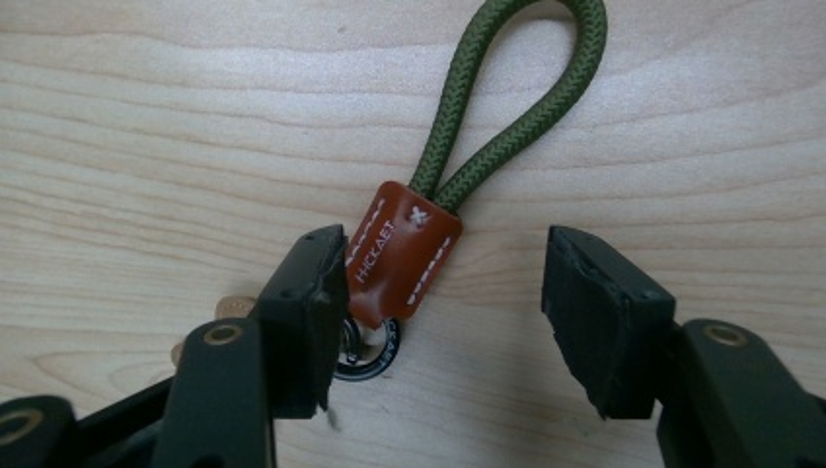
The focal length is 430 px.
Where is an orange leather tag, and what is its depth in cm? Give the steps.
Position in the image: (408, 233)
Edges: (357, 317), (425, 201)
Apparent size = √((425 - 357)² + (317 - 201)²) = 134 px
Real size ≈ 3.7 cm
Depth = focal length · real size / apparent size = 430 · 3.7 / 134 = 11.9 cm
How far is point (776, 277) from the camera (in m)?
0.108
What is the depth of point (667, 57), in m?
0.107
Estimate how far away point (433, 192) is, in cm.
11.3
